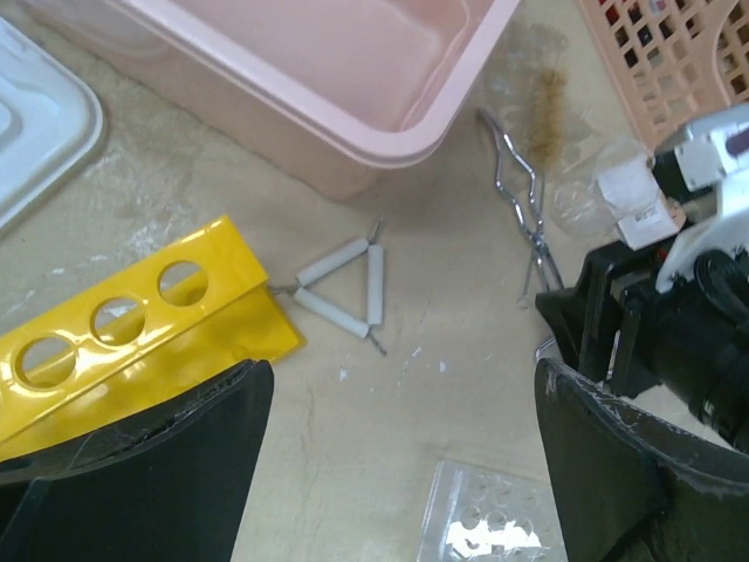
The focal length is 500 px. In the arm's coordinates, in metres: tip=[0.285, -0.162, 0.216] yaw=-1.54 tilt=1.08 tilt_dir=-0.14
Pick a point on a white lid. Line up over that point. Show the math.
White lid: at (12, 111)
Going straight down, the gripper lands at: (323, 387)
Gap right in the picture: about -0.191 m
Gap up in the picture: about 0.157 m
Picture right, in the arm's axes = (cos(yaw), sin(yaw)) = (cos(-1.54), sin(-1.54)) = (0.031, -1.000)
Picture up, in the arm's axes = (-sin(yaw), cos(yaw)) = (1.000, 0.031)
Move = gap right * picture right + gap up * picture up = -0.191 * (0.031, -1.000) + 0.157 * (1.000, 0.031) = (0.151, 0.196) m
Target = tip + move = (0.285, -0.162) + (0.151, 0.196) = (0.436, 0.034) m
Length of the move = sqrt(0.151^2 + 0.196^2) = 0.247 m
Already lined up (within 0.02 m)? 0.247 >= 0.02, so no
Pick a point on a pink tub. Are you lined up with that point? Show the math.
Pink tub: at (331, 81)
Going straight down, the gripper lands at: (323, 387)
Gap right in the picture: about -0.005 m
Gap up in the picture: about 0.219 m
Picture right, in the arm's axes = (cos(yaw), sin(yaw)) = (cos(-1.54), sin(-1.54)) = (0.031, -1.000)
Picture up, in the arm's axes = (-sin(yaw), cos(yaw)) = (1.000, 0.031)
Move = gap right * picture right + gap up * picture up = -0.005 * (0.031, -1.000) + 0.219 * (1.000, 0.031) = (0.219, 0.012) m
Target = tip + move = (0.285, -0.162) + (0.219, 0.012) = (0.504, -0.150) m
Length of the move = sqrt(0.219^2 + 0.012^2) = 0.219 m
Lined up (within 0.02 m)? 0.219 >= 0.02, so no
